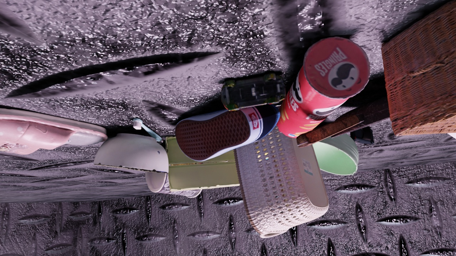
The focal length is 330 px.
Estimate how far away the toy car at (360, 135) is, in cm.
84.6
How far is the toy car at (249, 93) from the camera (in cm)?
45.7
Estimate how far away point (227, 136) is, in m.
0.542
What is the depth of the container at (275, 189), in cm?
71.4
